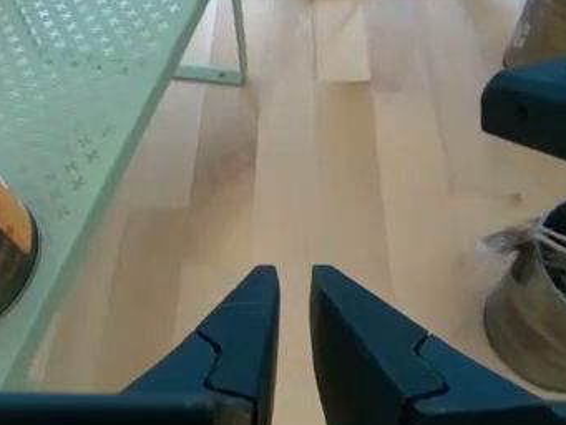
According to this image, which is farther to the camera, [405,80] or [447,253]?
[405,80]

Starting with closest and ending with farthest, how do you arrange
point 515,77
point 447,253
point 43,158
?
point 515,77
point 43,158
point 447,253

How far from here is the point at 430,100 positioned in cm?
44.0

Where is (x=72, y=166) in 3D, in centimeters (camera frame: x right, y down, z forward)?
(-10.1, -2.2, 24.9)

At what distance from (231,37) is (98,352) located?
302 millimetres

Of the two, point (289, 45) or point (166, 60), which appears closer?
point (166, 60)

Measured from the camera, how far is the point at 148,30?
0.974ft

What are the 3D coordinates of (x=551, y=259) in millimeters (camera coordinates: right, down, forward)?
(131, 23, 274)

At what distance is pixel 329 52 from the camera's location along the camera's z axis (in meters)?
0.474

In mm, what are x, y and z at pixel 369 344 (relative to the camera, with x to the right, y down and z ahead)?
(11, 17, 72)

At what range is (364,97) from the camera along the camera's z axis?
17.51 inches

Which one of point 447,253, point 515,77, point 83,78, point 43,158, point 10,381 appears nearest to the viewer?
point 10,381

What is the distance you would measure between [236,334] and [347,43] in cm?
44.3

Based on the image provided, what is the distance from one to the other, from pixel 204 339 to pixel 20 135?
0.232 metres

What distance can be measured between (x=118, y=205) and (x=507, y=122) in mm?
277

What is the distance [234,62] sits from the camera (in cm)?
47.3

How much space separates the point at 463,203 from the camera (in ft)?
1.271

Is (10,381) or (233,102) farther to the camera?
(233,102)

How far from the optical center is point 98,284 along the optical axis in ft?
1.198

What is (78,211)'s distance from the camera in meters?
0.235

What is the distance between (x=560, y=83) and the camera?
21.5 centimetres

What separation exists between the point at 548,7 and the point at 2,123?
0.367 meters

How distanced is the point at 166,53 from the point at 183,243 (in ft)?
0.471
